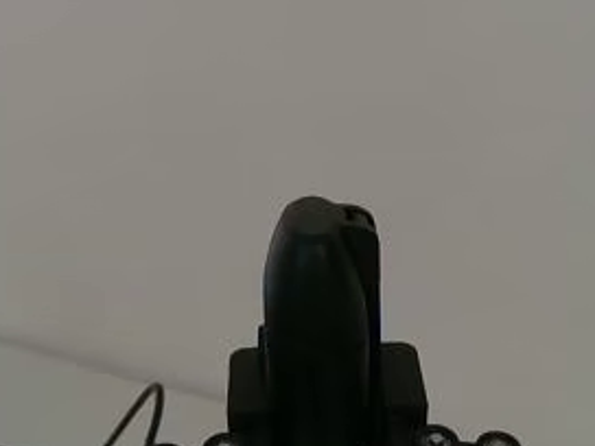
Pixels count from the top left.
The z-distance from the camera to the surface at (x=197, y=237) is 59.9 centimetres.
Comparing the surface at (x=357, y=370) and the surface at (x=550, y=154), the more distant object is the surface at (x=550, y=154).
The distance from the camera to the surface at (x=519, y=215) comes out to 46.8 centimetres.
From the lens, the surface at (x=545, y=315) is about 48.2 centimetres away.
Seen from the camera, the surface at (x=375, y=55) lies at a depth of 48.1 centimetres.
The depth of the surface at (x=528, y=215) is 46.6 centimetres.
